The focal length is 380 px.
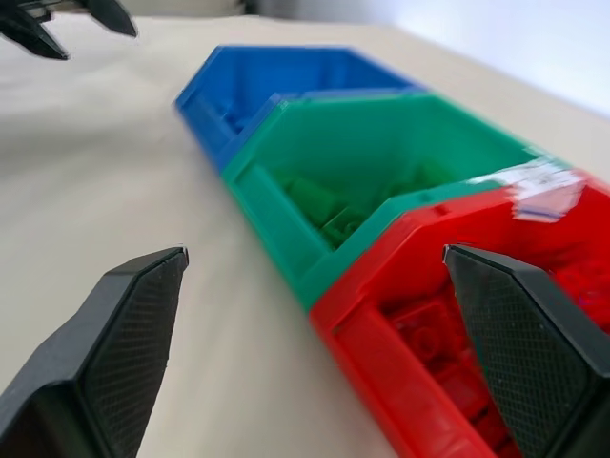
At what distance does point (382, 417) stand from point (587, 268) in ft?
0.467

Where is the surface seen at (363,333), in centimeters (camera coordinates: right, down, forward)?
(2.7, 4.4, 15.8)

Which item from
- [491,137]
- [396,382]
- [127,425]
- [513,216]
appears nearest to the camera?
[127,425]

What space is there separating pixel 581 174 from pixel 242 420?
9.09 inches

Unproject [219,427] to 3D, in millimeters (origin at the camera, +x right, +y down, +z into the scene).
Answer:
(-34, 85, 159)

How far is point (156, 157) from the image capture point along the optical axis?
12.27 inches

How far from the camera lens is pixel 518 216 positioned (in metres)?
0.199

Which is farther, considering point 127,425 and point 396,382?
point 396,382

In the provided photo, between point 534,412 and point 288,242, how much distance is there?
150mm

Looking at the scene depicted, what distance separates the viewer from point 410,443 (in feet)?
0.430

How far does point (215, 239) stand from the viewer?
0.246 meters

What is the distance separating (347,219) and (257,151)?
0.235 ft

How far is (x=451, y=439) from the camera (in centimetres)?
12.3

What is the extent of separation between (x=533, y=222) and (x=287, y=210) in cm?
13.7

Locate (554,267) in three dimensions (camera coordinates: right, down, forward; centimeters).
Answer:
(13.8, 2.2, 20.3)

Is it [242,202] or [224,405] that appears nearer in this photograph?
[224,405]

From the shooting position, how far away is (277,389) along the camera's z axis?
0.173 metres

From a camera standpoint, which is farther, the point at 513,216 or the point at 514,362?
the point at 513,216

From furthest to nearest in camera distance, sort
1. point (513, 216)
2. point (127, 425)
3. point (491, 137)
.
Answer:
point (491, 137) > point (513, 216) > point (127, 425)

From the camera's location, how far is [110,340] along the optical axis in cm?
6.0

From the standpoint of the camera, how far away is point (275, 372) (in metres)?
0.180

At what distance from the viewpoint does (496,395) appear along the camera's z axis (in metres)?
0.078

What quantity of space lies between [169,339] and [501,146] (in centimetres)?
24.8
